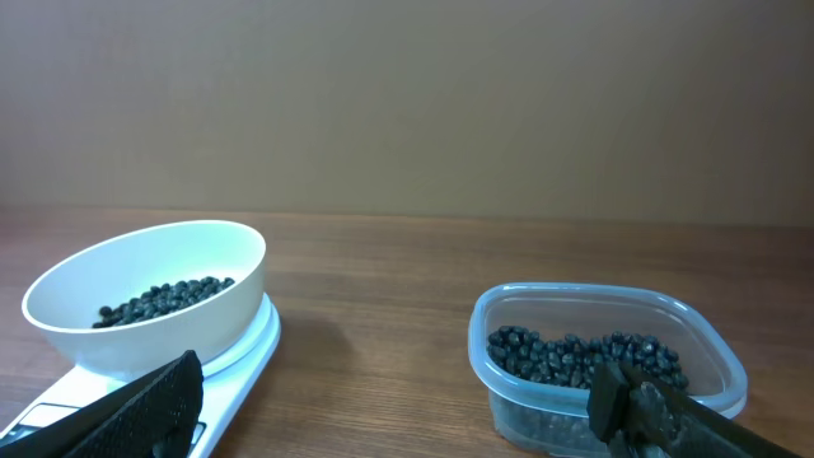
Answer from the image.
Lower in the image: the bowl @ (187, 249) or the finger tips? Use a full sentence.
The finger tips are lower in the image.
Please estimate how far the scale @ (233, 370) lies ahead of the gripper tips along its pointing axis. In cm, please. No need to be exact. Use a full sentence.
The axial distance from the jaws to the scale @ (233, 370) is 18 cm.
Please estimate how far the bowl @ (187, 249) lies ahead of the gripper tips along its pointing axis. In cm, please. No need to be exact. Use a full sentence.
The axial distance from the jaws to the bowl @ (187, 249) is 28 cm.
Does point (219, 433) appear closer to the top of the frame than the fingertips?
No.
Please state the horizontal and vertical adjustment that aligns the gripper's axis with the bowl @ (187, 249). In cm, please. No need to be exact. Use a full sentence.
It's 21 cm to the left and 11 cm down in the gripper's frame.
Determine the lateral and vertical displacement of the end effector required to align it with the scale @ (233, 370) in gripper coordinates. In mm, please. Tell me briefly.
Move 136 mm to the left and 167 mm down.
